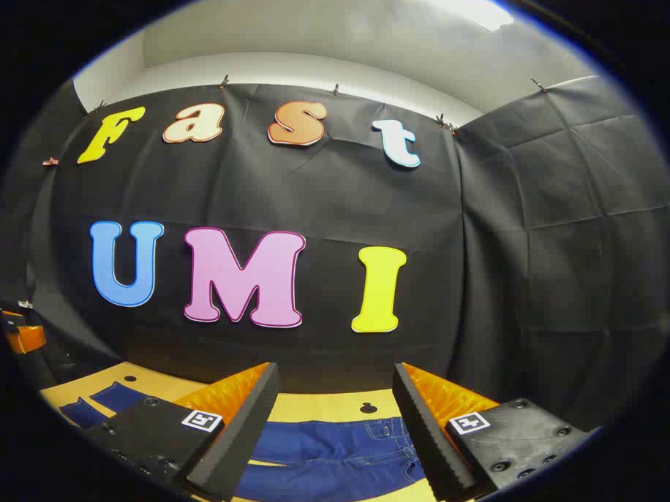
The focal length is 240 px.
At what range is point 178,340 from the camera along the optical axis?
25.98 inches

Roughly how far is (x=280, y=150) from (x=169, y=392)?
112.4 cm

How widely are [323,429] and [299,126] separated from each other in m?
1.247

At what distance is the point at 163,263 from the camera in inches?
26.37

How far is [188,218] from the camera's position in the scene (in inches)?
28.29

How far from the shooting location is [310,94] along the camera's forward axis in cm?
93.9

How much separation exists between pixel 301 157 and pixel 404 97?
0.973m

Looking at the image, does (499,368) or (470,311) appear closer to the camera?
(499,368)

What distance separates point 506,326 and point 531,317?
12.0 cm

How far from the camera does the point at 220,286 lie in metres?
0.722

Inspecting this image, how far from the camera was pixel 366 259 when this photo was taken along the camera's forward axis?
0.845 m

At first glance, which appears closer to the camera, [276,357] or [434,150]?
[276,357]

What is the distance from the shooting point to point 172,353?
642 mm

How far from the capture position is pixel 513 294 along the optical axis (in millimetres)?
701

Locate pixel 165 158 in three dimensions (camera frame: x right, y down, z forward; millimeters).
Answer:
(-684, -435, 694)

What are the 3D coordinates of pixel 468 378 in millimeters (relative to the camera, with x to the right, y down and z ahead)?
(579, 614, 744)

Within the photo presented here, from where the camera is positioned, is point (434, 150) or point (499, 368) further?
point (434, 150)

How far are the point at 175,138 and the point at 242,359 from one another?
1.055m

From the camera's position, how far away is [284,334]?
77.4cm

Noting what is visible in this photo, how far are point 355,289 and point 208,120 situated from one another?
3.402 ft

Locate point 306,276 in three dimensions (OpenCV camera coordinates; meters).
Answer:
(-0.101, 0.101, 0.804)
